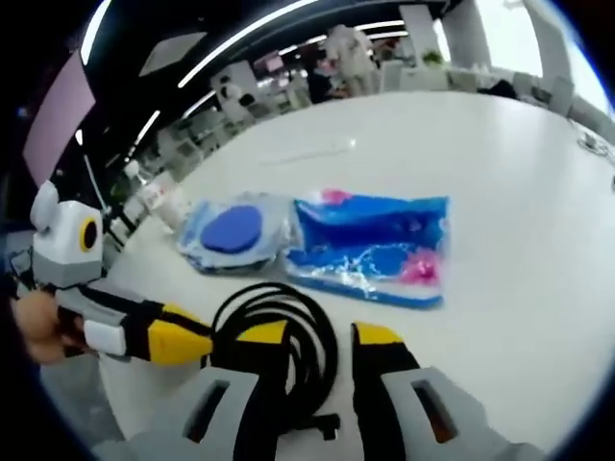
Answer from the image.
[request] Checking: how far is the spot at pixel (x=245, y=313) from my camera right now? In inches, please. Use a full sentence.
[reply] The z-distance from the camera to the spot at pixel (x=245, y=313) is 6.0 inches.
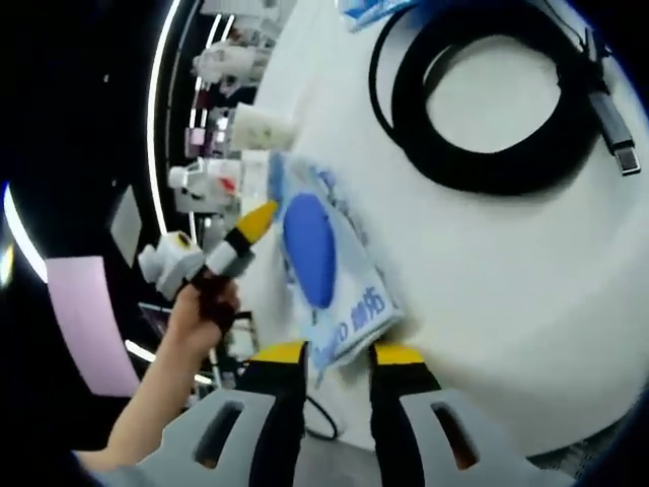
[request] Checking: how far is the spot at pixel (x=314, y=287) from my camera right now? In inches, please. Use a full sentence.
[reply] The z-distance from the camera to the spot at pixel (x=314, y=287) is 6.3 inches.
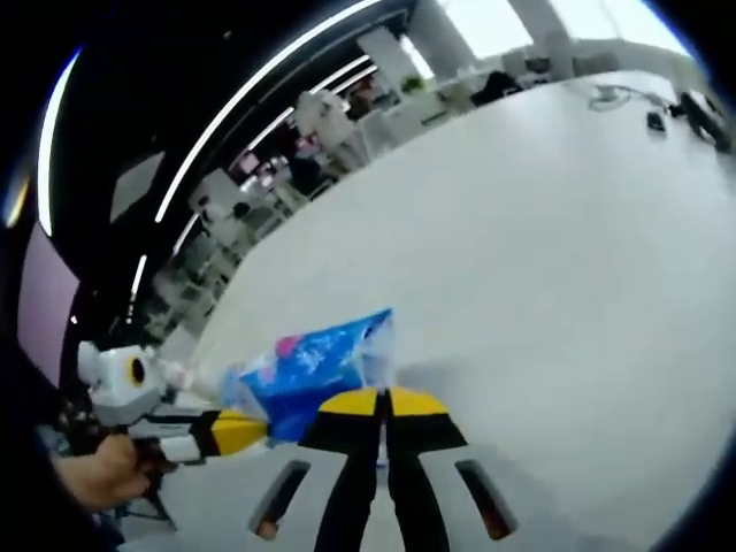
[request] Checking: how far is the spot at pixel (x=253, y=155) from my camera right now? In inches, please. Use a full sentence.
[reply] The z-distance from the camera to the spot at pixel (x=253, y=155) is 110.3 inches.
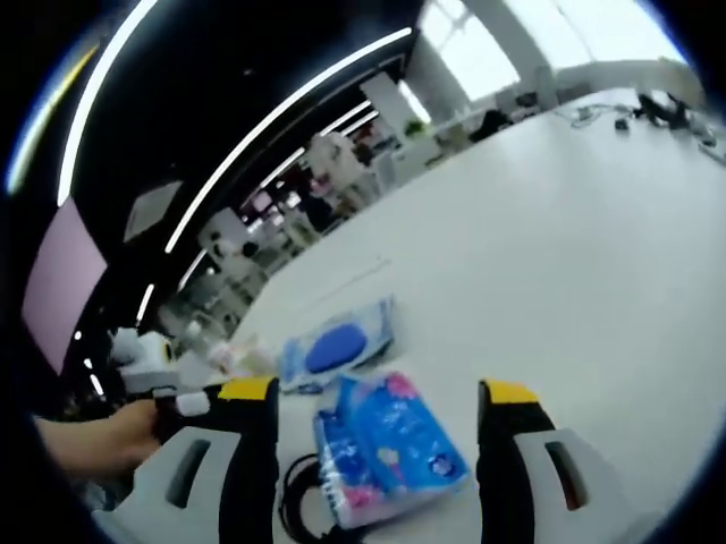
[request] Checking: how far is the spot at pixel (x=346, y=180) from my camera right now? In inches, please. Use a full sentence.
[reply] The z-distance from the camera to the spot at pixel (x=346, y=180) is 100.1 inches.
